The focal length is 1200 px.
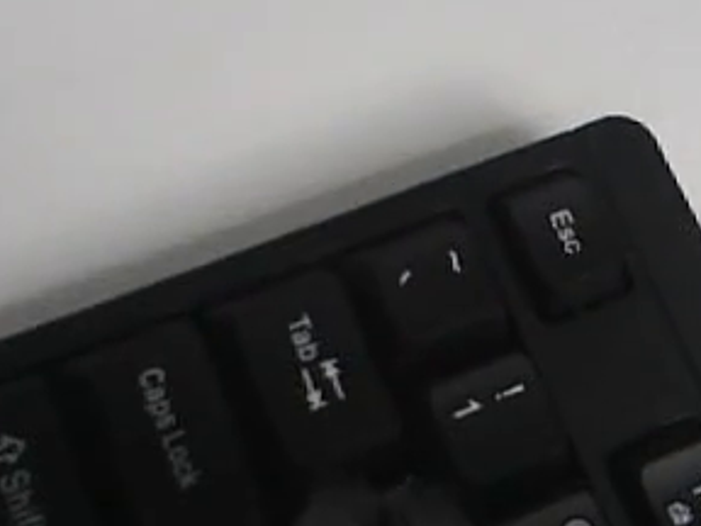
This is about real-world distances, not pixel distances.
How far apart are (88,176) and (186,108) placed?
1.8cm

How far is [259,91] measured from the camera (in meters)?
0.181

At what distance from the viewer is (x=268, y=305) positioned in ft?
0.497

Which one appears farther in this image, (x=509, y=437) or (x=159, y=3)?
(x=159, y=3)

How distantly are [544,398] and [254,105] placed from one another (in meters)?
0.064

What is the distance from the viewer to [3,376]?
0.149 metres

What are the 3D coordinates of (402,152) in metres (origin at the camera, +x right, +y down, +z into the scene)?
(0.008, -0.017, 0.181)

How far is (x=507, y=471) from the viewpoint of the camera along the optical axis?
147 mm

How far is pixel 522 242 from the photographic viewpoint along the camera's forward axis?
0.157 m

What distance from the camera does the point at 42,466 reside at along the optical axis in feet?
0.468

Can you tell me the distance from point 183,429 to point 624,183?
0.068 metres

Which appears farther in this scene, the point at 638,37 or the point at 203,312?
the point at 638,37

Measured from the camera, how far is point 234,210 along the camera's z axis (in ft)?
0.574

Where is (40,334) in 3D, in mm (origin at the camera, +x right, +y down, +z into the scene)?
(-39, 9, 152)

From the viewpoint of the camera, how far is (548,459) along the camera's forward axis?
0.485ft

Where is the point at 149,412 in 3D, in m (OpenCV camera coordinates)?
(-0.024, 0.018, 0.146)

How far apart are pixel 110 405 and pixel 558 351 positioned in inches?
2.24

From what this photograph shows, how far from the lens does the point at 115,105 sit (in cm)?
17.8

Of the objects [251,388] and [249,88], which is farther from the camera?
[249,88]

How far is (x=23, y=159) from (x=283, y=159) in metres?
0.037

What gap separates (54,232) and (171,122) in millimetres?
24
